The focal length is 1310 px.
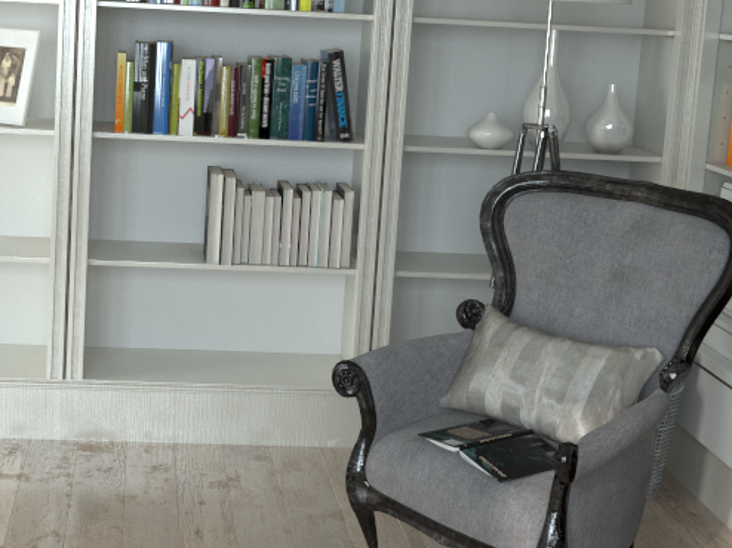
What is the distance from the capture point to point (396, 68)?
4.08 metres

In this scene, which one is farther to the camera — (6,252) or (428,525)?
(6,252)

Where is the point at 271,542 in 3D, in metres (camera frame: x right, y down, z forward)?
(-0.25, 0.71, 3.56)

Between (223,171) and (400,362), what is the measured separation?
1.21 meters

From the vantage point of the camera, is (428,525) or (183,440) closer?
(428,525)

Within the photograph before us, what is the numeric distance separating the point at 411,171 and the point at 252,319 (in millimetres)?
751

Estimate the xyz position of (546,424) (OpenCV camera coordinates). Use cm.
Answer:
(42, 35, 320)

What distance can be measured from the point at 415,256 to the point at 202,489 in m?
1.15

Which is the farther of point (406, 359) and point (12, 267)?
point (12, 267)

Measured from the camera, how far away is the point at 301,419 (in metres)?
4.28

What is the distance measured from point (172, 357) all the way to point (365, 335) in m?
0.69

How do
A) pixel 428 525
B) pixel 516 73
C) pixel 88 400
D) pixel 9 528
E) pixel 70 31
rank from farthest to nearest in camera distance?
pixel 516 73 > pixel 88 400 > pixel 70 31 > pixel 9 528 > pixel 428 525

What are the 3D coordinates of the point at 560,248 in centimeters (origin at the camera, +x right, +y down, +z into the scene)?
(50, -7, 346)

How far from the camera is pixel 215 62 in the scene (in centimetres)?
407

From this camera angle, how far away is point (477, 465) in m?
3.06

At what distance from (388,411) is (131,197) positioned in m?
1.51

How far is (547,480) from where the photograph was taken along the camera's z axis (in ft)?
9.93

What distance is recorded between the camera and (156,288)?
14.8 ft

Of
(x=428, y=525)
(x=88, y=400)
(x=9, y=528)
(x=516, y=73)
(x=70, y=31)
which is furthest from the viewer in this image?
(x=516, y=73)

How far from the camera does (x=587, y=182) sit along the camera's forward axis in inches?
138

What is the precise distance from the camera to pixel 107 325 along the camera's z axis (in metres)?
4.50

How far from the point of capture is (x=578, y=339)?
339 centimetres

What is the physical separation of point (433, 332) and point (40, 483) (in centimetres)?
153
